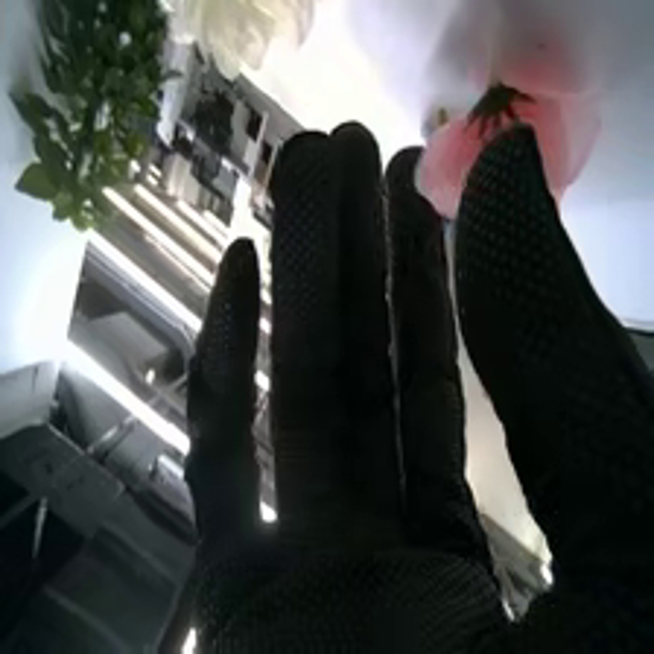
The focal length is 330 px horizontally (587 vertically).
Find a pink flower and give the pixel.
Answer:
(562,135)

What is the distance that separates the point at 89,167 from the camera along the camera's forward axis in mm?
2743

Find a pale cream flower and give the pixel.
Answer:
[243, 27]

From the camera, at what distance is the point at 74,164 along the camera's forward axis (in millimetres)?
2694

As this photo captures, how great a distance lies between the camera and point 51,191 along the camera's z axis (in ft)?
8.660
